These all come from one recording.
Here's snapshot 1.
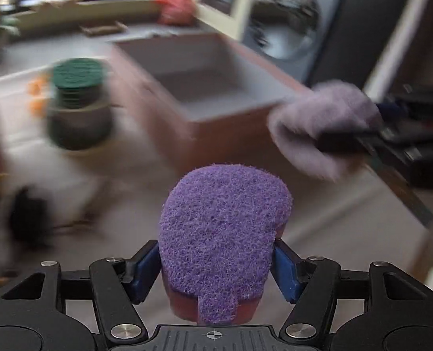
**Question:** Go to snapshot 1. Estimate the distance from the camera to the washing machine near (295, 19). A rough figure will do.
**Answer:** 1.44 m

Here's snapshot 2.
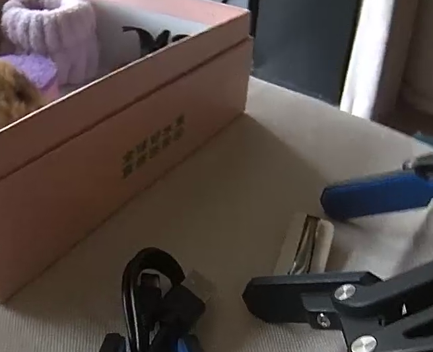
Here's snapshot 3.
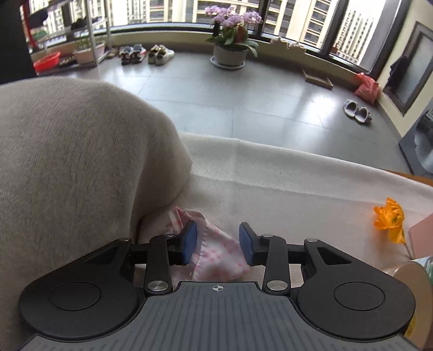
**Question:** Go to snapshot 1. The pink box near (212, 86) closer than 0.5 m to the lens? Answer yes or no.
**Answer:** yes

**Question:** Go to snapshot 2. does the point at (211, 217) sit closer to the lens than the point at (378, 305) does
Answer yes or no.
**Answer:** no

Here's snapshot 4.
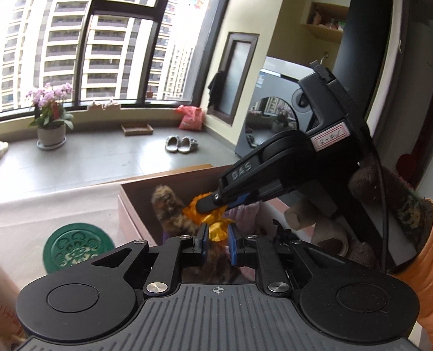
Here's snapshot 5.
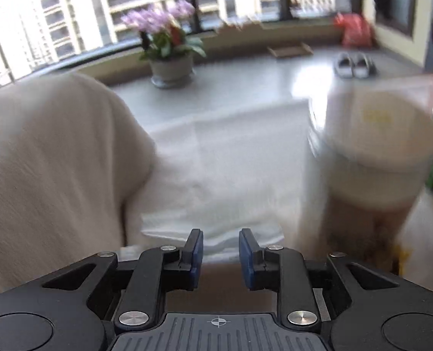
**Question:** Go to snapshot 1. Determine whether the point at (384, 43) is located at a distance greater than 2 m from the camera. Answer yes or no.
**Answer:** no

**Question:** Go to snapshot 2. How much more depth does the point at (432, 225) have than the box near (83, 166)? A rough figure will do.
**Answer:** 0.06 m

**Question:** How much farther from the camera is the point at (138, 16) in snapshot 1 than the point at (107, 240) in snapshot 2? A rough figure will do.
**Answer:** 1.81 m

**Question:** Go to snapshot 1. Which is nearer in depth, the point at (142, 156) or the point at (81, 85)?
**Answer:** the point at (81, 85)

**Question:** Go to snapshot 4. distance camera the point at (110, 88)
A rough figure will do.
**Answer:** 1.70 m

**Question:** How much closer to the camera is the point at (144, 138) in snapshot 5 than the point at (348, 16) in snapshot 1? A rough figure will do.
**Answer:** 0.95 m

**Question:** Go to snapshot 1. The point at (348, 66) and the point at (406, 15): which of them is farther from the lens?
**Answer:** the point at (348, 66)

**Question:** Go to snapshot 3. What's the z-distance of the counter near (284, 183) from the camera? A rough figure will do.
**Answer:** 0.21 m

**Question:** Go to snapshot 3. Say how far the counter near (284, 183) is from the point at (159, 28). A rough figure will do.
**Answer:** 1.92 m

